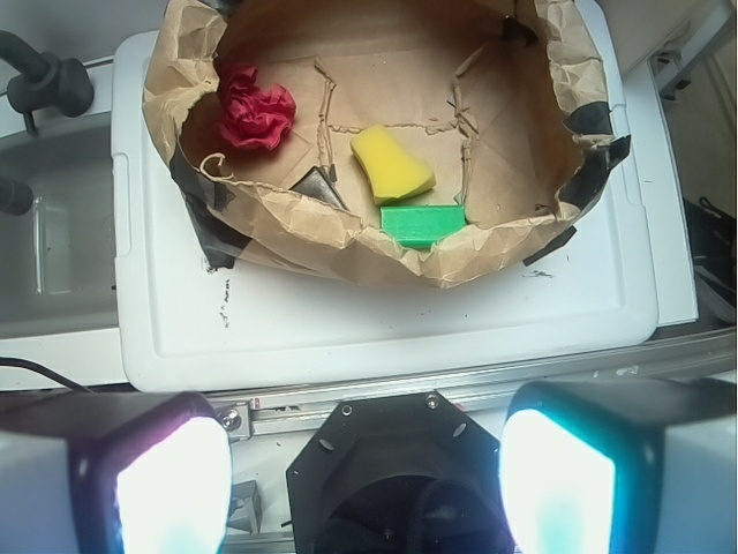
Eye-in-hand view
Operator: How far away does the spot at (581, 122) sit from the point where this was shot? In mm, please.
Robot: Estimated at 186 millimetres.
Operator: How far does the spot at (453, 58) lie from the point of view of this shot? In mm, please.
Robot: About 297 millimetres.
Operator: Determine whether the spot at (398, 349) is positioned at a distance of less than 140 millimetres from the camera.
Robot: No.
Operator: Less than 200 millimetres between the lens and the spot at (66, 44)?
Robot: No.
